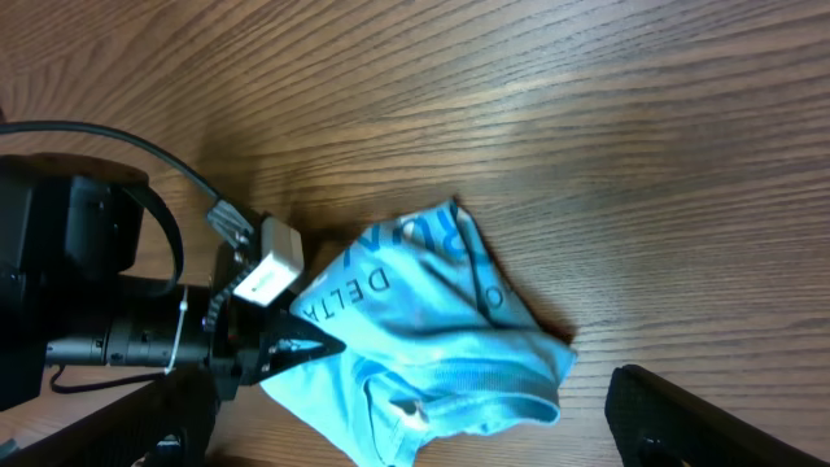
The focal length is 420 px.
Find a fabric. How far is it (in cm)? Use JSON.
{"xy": [450, 369], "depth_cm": 27.9}
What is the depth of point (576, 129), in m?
0.248
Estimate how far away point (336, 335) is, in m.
0.300
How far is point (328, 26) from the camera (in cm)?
28.2
